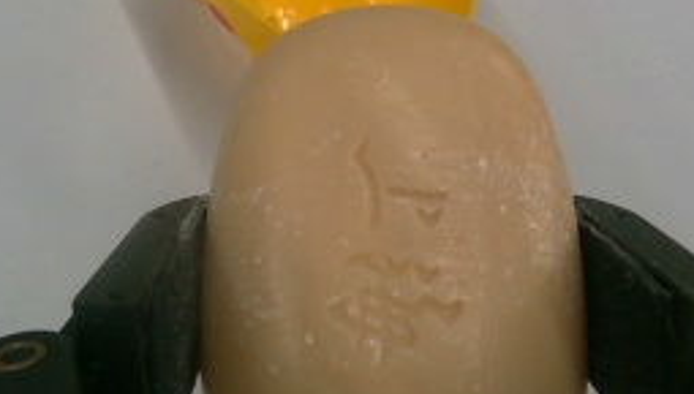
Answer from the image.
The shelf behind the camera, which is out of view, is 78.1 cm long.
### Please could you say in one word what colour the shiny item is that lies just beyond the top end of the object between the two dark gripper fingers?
Yellow

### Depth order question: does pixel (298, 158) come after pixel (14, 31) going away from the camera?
no

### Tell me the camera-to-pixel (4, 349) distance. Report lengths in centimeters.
6.4

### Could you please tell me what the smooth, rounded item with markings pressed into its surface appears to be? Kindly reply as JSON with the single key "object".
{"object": "bar of soap"}

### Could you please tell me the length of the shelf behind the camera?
It is 78.1 cm.

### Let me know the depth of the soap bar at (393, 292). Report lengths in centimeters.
7.4

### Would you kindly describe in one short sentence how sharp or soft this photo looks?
The photo looks somewhat soft, with little fine detail.

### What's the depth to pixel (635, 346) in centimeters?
7.5

